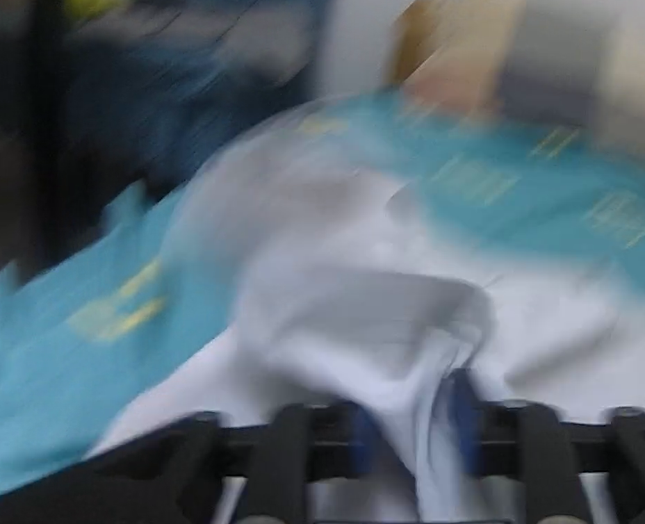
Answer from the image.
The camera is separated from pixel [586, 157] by 65.1 cm.
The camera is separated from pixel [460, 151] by 61.3 cm.
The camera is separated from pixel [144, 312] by 26.7 cm.
